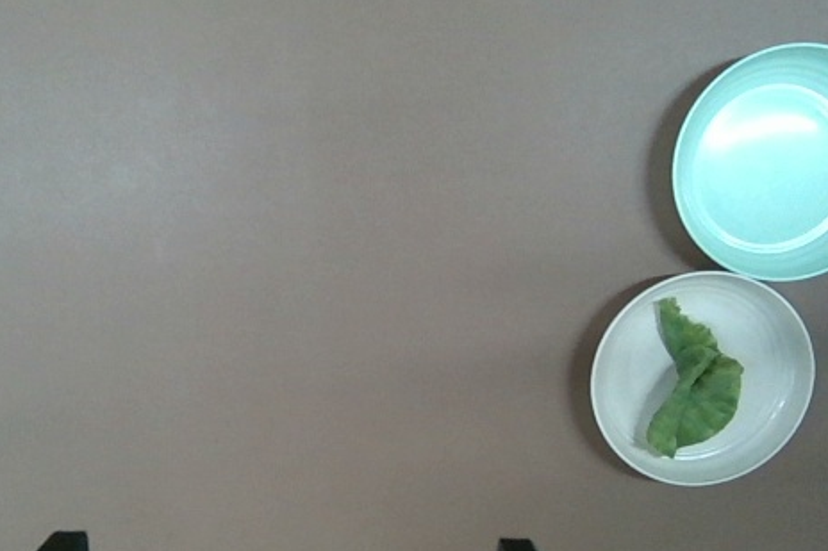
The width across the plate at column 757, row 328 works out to 19.5 centimeters.
